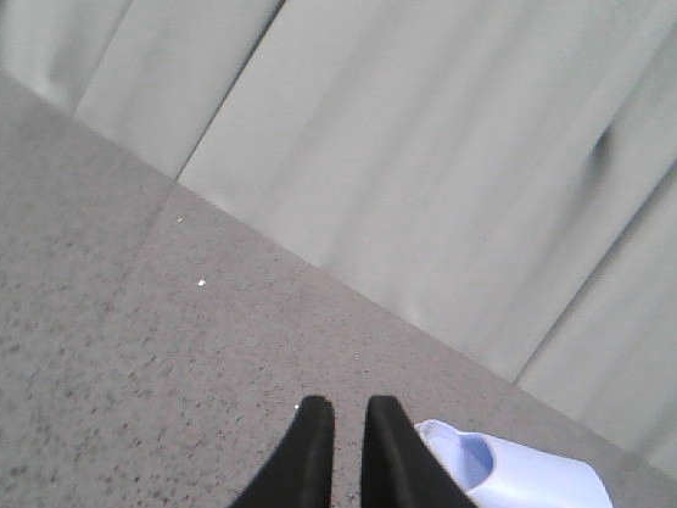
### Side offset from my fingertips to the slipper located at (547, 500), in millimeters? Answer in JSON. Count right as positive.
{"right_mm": 117}

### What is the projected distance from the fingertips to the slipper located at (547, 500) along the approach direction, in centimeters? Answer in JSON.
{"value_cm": 18.5}

